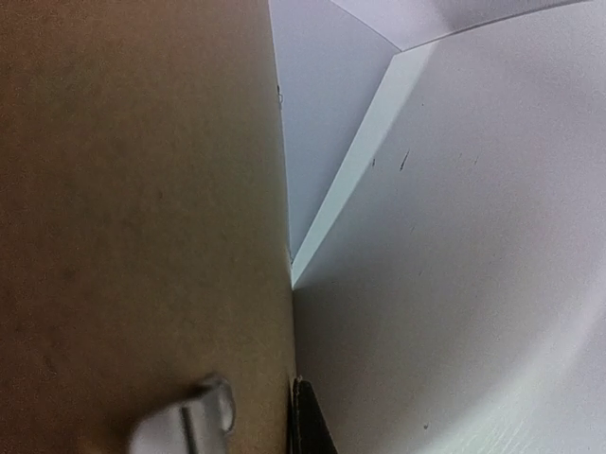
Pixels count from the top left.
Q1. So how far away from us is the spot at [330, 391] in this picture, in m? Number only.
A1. 0.302

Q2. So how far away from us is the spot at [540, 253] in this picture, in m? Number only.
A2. 0.168

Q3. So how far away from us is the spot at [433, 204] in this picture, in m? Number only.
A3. 0.282

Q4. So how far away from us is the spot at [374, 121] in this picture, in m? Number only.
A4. 0.463

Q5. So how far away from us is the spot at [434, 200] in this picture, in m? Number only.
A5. 0.283

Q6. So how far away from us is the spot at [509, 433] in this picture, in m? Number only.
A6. 0.134

